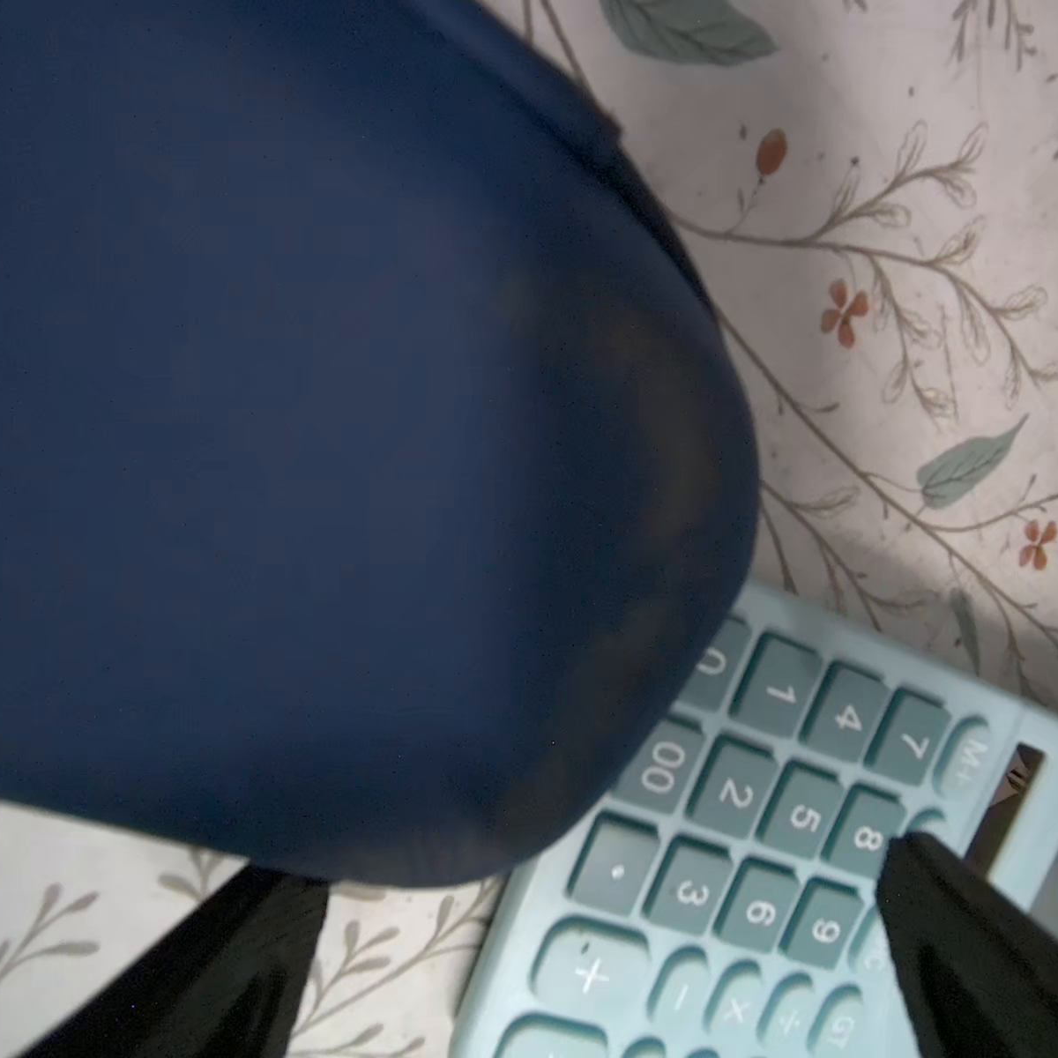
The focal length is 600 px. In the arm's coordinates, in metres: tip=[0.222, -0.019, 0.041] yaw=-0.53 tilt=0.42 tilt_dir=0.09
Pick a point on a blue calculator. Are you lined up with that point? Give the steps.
Blue calculator: at (686, 935)
Going straight down, the gripper lands at: (562, 796)
Gap right in the image ≈ 0.025 m
Gap up in the image ≈ -0.035 m
Image right, in the arm's axes = (cos(yaw), sin(yaw)) = (cos(-0.53), sin(-0.53)) = (0.863, -0.506)
Image up, in the arm's axes = (-sin(yaw), cos(yaw)) = (0.506, 0.863)
Move = gap right * image right + gap up * image up = 0.025 * (0.863, -0.506) + (-0.035) * (0.506, 0.863) = (0.004, -0.043) m
Target = tip + move = (0.222, -0.019) + (0.004, -0.043) = (0.226, -0.062) m
Distance to move = sqrt(0.004^2 + (-0.043)^2) = 0.043 m
Lined up (within 0.02 m)? 0.043 >= 0.02, so no
